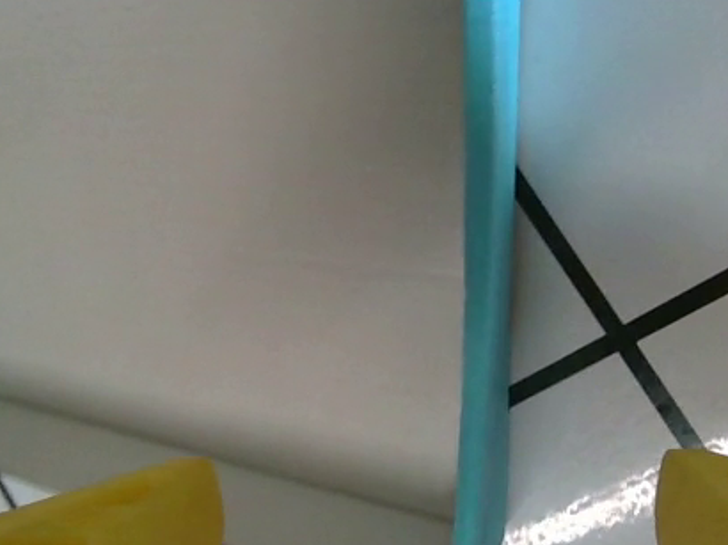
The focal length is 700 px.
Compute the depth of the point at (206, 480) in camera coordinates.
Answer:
Roughly 9.3 cm.
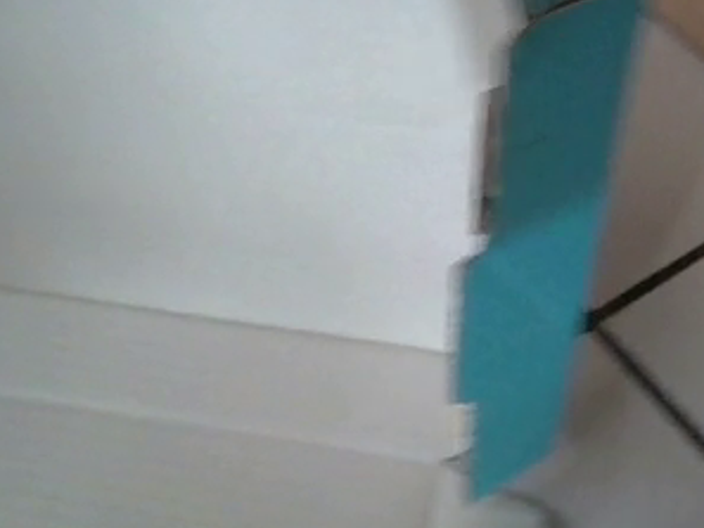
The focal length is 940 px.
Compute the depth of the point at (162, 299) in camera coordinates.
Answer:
Roughly 24.4 cm.
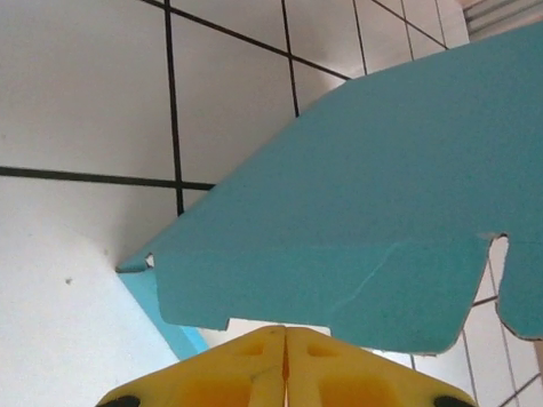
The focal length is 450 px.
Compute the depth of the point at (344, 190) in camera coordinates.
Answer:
Roughly 15.8 cm.
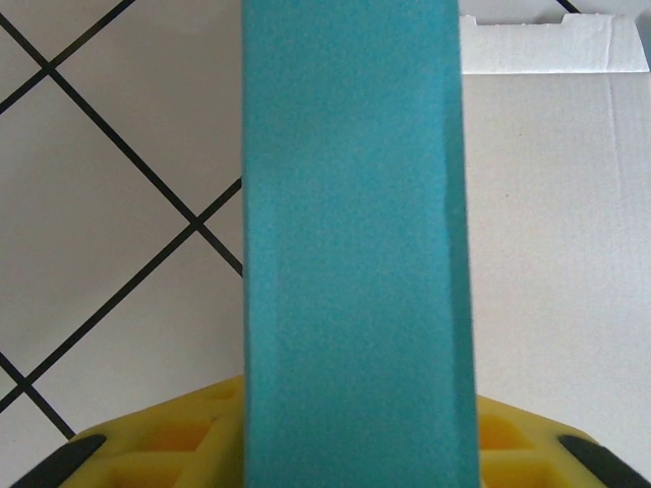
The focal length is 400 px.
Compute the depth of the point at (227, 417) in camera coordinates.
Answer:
Roughly 6.8 cm.
